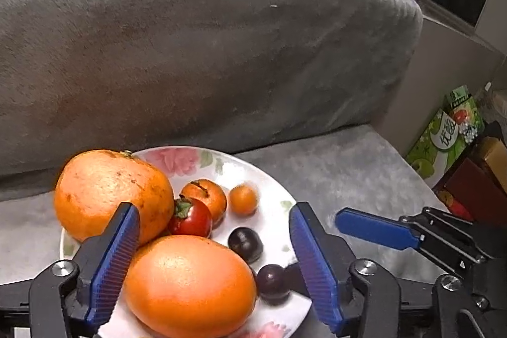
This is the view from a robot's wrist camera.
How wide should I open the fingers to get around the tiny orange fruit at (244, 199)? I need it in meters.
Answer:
0.024
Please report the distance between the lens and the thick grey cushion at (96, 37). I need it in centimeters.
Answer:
16.7
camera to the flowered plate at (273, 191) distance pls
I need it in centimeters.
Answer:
24.8
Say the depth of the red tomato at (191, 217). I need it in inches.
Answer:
7.5
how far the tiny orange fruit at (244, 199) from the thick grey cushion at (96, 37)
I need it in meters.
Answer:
0.158
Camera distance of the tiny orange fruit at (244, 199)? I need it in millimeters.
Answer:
233
